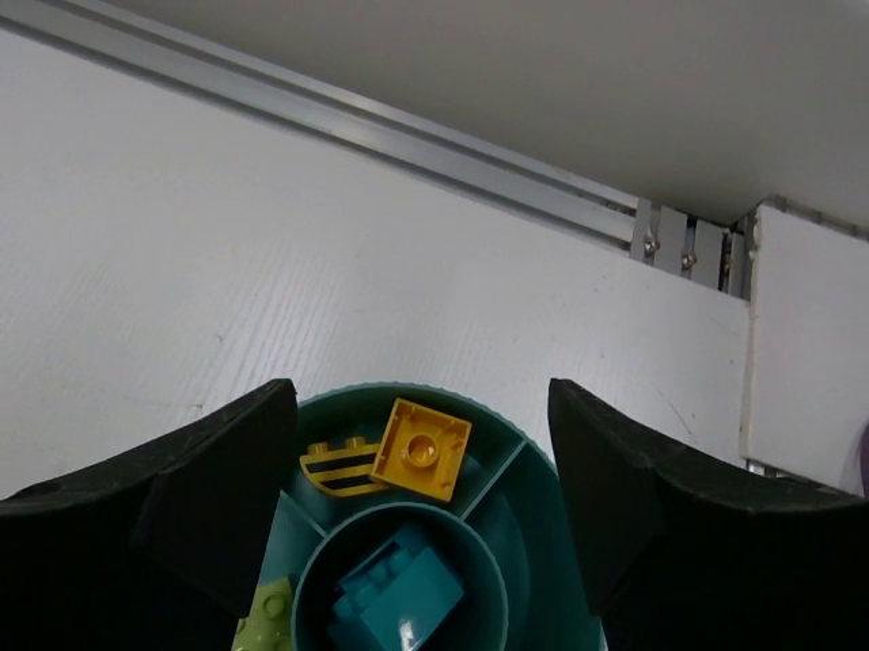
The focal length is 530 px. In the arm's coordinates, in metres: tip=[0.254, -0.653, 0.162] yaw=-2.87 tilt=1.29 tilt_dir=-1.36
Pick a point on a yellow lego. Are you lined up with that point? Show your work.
Yellow lego: pixel (424, 444)
Going straight down, the gripper lands at: (394, 434)
Error right in the picture ≈ 0.013 m
Error up in the picture ≈ -0.003 m
Picture right, in the arm's axes = (cos(yaw), sin(yaw)) = (cos(-2.87), sin(-2.87)) = (-0.963, -0.268)
Picture up, in the arm's axes = (-sin(yaw), cos(yaw)) = (0.268, -0.963)
Move = error right · picture right + error up · picture up = 0.013 · (-0.963, -0.268) + (-0.003) · (0.268, -0.963) = (-0.013, -0.001) m
New position = tip + move = (0.254, -0.653) + (-0.013, -0.001) = (0.241, -0.654) m
Distance to move = √((-0.013)² + (-0.001)²) = 0.013 m
Lined up (within 0.02 m)? 0.013 < 0.02, so yes
